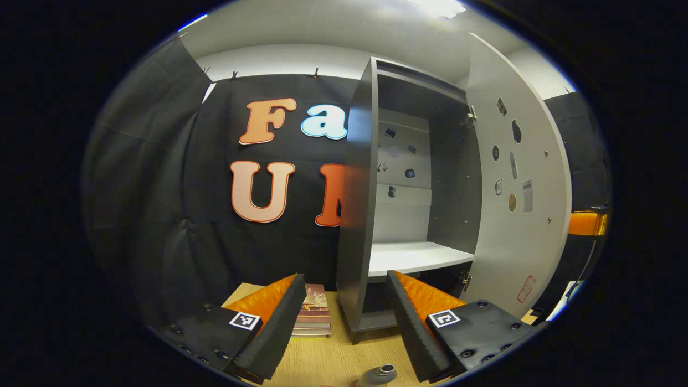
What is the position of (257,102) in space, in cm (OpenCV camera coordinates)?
(-47.6, -57.3, 77.0)

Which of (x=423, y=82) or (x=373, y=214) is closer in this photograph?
(x=373, y=214)

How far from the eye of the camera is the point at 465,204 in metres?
0.48

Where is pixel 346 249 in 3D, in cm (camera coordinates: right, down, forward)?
(0.8, 18.9, 49.8)

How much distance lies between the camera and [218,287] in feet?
2.11

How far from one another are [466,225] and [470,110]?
437 millimetres

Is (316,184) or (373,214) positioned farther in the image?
(316,184)

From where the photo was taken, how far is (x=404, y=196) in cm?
65.5

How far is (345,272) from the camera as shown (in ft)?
1.59

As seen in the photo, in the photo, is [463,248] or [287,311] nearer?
[287,311]

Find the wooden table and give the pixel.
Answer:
(332,359)

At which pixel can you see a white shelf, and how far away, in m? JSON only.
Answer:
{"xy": [416, 256], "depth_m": 0.440}

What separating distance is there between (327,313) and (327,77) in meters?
1.31

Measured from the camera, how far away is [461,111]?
1.564 feet

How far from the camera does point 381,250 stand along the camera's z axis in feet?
1.69

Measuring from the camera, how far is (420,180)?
678 millimetres

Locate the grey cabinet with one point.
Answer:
(355, 215)

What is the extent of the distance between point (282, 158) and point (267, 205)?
256 mm

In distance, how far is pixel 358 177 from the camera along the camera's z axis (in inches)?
16.91

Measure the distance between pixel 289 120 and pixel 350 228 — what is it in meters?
0.68

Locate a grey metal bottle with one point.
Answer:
(376, 377)
